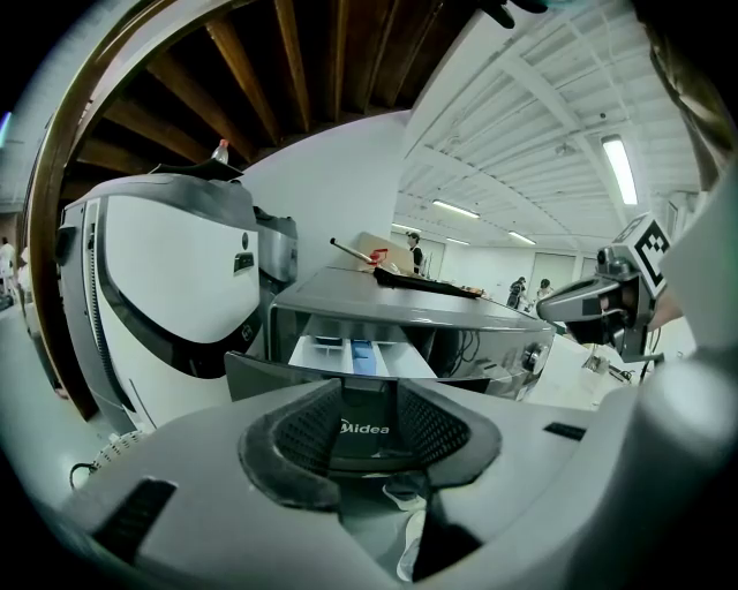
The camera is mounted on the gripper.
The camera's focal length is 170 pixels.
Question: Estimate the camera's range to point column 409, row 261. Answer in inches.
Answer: 63.7

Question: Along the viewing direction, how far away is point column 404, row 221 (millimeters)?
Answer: 4695

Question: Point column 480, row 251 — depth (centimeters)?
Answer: 544.5

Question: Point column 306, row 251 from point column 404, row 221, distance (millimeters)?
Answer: 3963

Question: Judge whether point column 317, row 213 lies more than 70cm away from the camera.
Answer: Yep.

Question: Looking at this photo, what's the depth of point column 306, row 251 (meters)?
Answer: 1.455

